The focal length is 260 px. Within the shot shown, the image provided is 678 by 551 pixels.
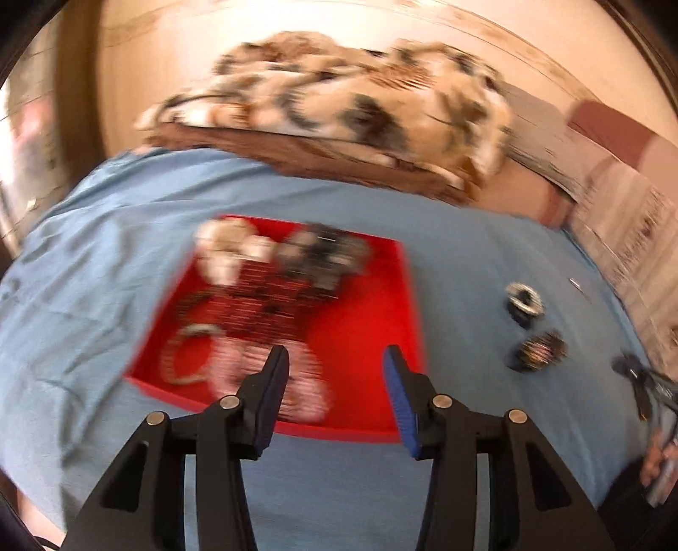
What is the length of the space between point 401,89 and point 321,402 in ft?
1.755

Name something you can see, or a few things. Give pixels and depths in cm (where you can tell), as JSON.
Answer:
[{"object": "dark band", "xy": [524, 299]}, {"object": "red tray", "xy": [364, 339], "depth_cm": 24.8}]

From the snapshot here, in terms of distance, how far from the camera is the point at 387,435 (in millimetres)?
160

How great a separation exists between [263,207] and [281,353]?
32.4 centimetres

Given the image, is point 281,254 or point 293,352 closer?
point 293,352

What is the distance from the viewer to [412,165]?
1.583 ft

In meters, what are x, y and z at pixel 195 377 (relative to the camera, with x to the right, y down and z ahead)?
(-0.119, 0.078, 0.186)

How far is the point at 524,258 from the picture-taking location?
415 mm

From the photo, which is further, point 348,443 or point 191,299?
point 191,299

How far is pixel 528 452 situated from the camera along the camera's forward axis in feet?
0.157

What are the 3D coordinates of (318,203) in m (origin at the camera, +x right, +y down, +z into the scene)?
(-0.030, -0.135, 0.419)

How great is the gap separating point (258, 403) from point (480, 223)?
55.2 centimetres

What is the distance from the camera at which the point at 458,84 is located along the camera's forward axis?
387 millimetres

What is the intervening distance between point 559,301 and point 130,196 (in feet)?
2.727

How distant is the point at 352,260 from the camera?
24.4 centimetres

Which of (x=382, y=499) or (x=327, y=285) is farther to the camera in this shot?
(x=327, y=285)

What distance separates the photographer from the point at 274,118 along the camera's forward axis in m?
0.415

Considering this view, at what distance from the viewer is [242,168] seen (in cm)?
45.0
